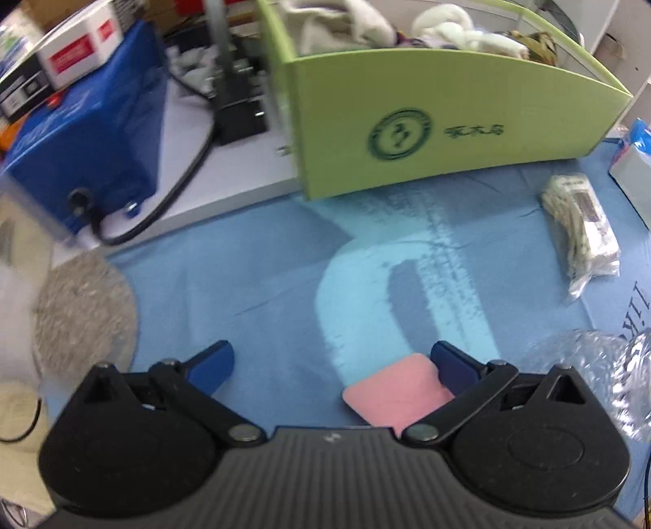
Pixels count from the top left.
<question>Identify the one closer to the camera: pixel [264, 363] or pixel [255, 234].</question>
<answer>pixel [264, 363]</answer>
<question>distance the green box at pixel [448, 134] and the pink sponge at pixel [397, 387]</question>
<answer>about 5.1 inches</answer>
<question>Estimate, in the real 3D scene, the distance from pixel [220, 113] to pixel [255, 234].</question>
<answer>about 3.3 inches</answer>
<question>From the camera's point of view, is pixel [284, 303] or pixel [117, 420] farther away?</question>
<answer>pixel [284, 303]</answer>
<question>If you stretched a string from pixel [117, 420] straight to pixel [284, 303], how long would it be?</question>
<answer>about 4.4 inches</answer>
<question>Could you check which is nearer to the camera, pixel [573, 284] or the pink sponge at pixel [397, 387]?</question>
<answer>the pink sponge at pixel [397, 387]</answer>
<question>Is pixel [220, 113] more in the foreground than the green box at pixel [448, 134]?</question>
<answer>no</answer>
